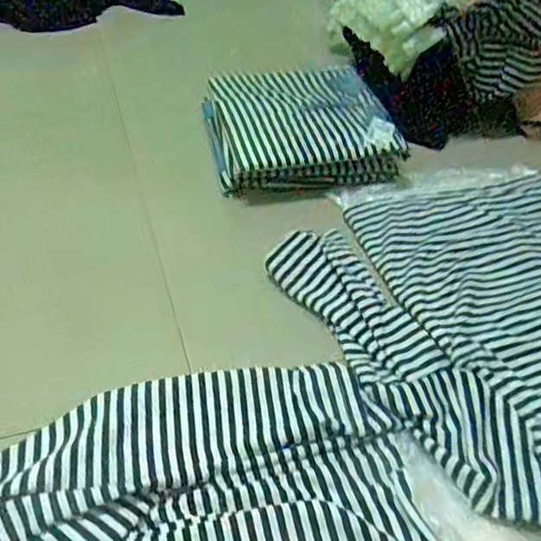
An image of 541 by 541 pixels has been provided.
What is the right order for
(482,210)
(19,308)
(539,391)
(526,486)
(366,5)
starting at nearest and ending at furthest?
1. (526,486)
2. (539,391)
3. (19,308)
4. (482,210)
5. (366,5)

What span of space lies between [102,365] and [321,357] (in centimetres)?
29.4

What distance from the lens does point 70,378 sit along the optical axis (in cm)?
72.3

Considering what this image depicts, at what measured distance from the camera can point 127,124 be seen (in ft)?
3.236

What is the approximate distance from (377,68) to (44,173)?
57.9 centimetres

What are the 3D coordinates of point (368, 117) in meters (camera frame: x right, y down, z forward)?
(0.147, -0.231, 0.858)

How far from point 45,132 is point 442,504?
806mm

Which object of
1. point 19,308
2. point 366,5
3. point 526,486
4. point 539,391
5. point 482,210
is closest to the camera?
point 526,486

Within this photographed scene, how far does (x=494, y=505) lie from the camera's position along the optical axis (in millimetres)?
509

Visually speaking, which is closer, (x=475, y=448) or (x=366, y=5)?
(x=475, y=448)

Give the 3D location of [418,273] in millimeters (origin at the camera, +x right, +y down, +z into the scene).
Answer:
(191, 4, 736)

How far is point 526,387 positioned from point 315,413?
0.244 metres

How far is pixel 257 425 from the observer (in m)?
0.557

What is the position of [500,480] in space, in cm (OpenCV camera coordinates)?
(21.1, 19.3, 52.2)

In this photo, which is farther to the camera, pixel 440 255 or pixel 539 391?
pixel 440 255

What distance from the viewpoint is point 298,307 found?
2.236 ft

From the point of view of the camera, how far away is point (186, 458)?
0.530 metres

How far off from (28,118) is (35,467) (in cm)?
65.3

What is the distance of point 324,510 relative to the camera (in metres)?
0.498

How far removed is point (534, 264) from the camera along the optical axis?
74.0 cm

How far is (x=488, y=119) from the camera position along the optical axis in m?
0.980

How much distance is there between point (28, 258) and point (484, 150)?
0.766 meters

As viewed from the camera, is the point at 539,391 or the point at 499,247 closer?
the point at 539,391
